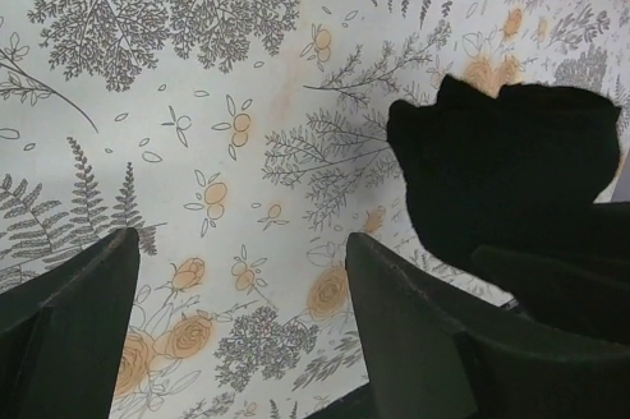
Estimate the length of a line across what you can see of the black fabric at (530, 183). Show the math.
True span ≈ 10.4 cm
Edges: (519, 302), (540, 85)
Apparent span = √((540 − 519)² + (302 − 85)²) = 218 px
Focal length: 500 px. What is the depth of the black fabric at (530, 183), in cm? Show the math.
Depth = focal length × true span / apparent span = 500 × 10.4 / 218 = 23.9 cm
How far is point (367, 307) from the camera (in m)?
0.13
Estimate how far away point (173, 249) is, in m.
0.24
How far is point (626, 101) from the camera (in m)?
0.53
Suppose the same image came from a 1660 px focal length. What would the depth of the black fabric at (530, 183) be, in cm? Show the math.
Depth = focal length × true span / apparent span = 1660 × 10.4 / 218 = 79.2 cm
